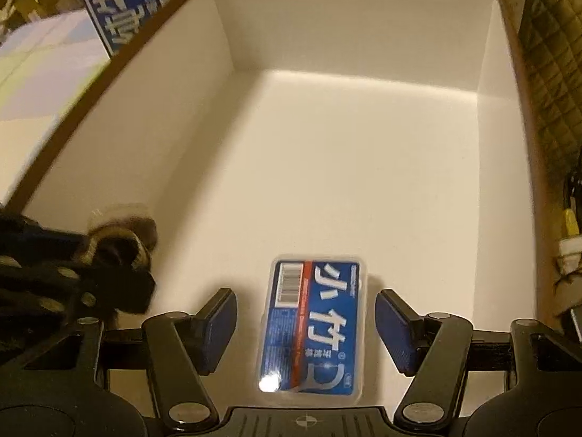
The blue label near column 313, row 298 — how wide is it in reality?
4.8 cm
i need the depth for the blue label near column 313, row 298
21.3 cm
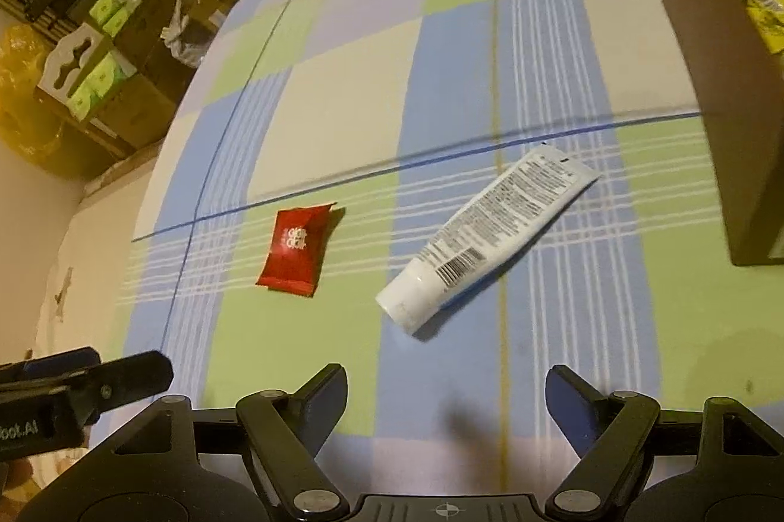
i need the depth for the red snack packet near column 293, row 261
28.2 cm
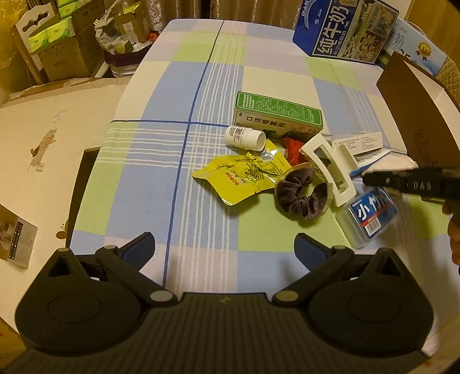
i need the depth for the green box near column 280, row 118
24.8 cm
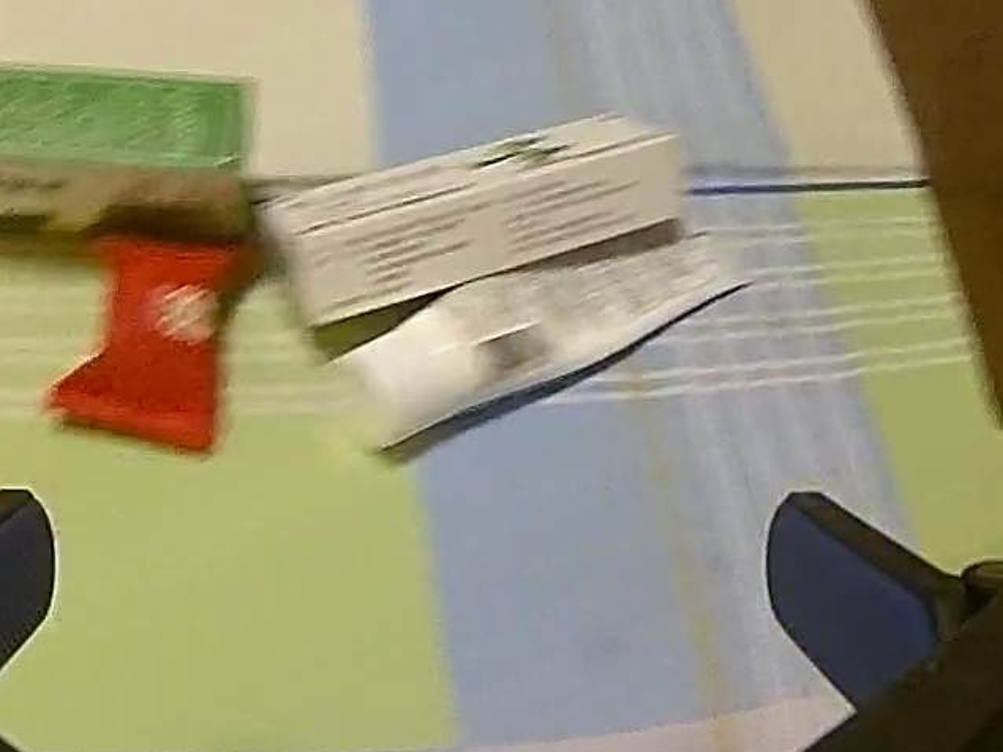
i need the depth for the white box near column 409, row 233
32.9 cm
